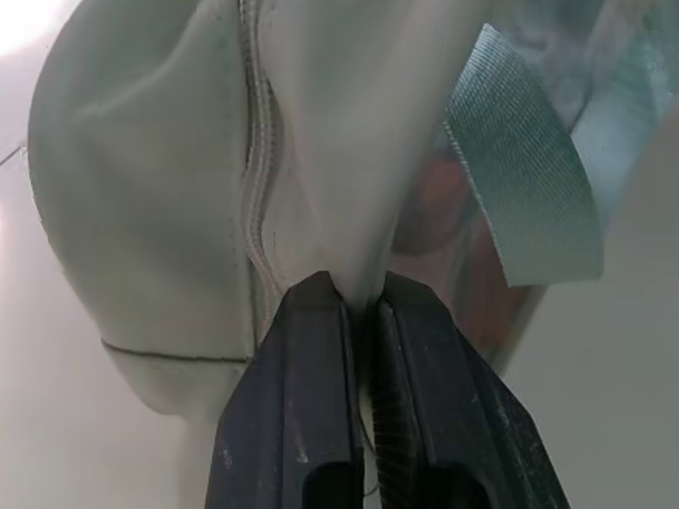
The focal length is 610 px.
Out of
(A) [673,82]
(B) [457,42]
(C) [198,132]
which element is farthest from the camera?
(A) [673,82]

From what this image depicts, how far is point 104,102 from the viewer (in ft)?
0.357

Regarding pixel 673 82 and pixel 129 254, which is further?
pixel 673 82

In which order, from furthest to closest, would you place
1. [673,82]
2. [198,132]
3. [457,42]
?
[673,82], [198,132], [457,42]

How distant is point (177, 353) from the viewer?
0.463 feet

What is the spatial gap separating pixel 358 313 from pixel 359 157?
0.072ft

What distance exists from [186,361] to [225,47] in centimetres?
7.7

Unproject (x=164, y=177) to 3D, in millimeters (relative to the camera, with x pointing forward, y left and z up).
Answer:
(111, 32, 14)

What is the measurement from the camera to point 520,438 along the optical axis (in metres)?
0.066

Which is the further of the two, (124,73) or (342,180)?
(124,73)

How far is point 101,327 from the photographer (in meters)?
0.139

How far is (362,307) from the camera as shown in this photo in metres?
0.088

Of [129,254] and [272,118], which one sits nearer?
[272,118]

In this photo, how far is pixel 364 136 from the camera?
8.6cm

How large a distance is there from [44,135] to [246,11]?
0.153 ft

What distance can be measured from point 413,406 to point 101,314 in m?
0.092

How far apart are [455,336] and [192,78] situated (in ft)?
0.199

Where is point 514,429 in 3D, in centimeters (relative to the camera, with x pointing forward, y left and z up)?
(6.7, -1.9, -1.9)

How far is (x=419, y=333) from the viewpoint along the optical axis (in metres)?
0.075

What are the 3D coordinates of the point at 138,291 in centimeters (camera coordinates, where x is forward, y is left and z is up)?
(12.8, 4.3, -0.8)

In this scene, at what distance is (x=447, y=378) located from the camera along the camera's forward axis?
0.070m

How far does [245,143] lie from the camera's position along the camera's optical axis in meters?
0.102

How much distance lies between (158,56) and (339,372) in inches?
2.74
